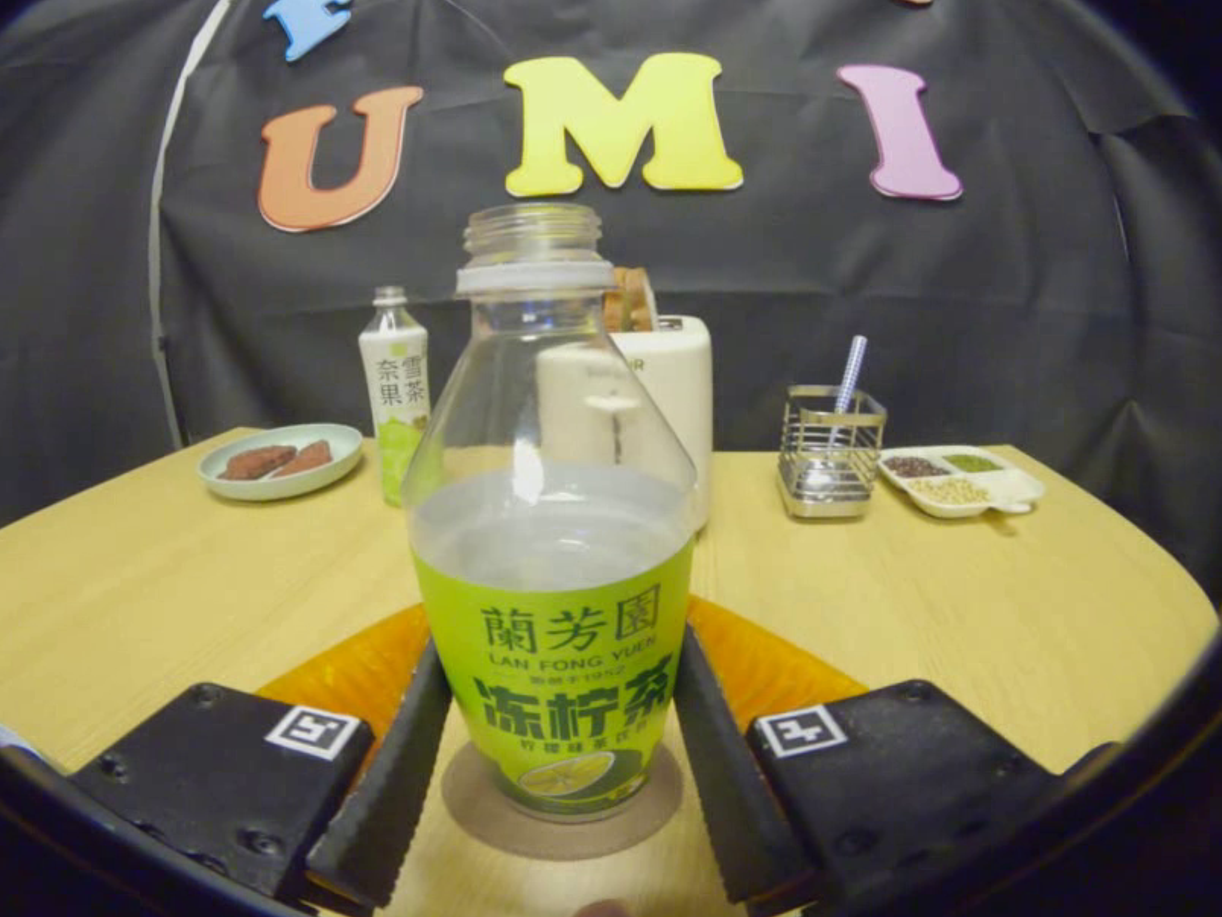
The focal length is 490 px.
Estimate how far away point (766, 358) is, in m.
0.618
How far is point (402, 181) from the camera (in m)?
0.636
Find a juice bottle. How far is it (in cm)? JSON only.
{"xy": [549, 481], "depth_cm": 9.1}
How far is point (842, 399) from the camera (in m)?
0.393
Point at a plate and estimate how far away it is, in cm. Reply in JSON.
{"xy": [272, 488], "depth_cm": 42.0}
